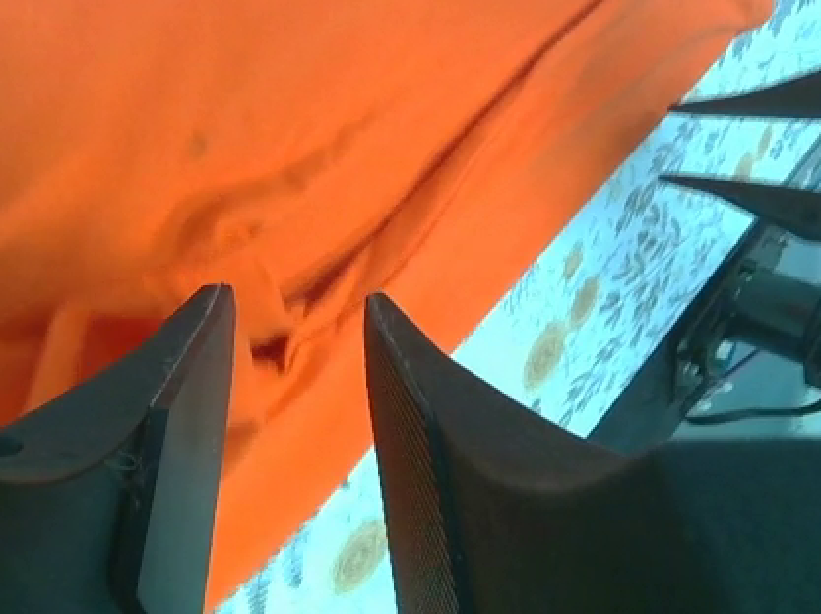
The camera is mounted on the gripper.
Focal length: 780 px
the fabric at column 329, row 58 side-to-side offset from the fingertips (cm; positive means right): 1
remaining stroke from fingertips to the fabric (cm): 11
